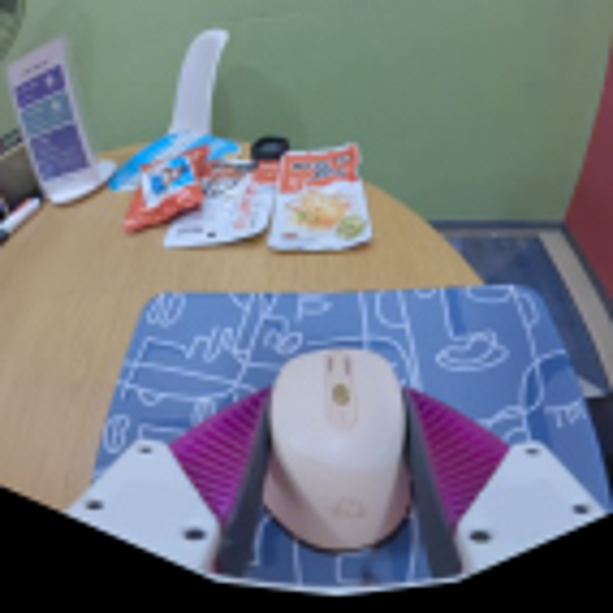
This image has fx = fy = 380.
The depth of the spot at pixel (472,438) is 11 cm.
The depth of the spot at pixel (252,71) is 97 cm.
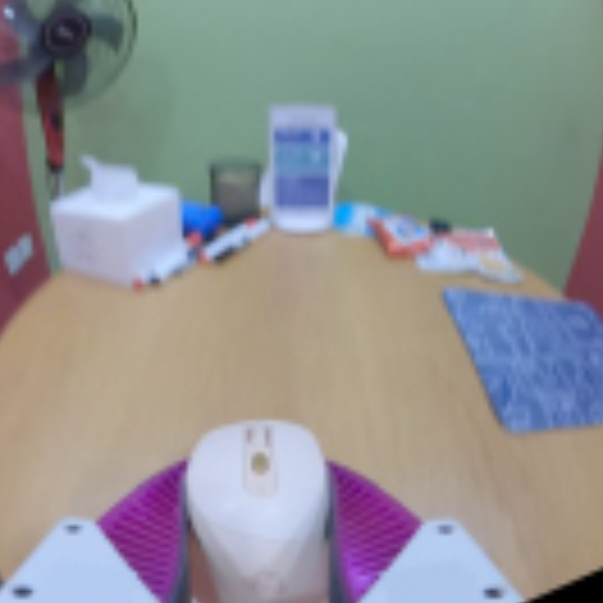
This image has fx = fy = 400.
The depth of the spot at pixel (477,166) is 136 cm.
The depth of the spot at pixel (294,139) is 58 cm.
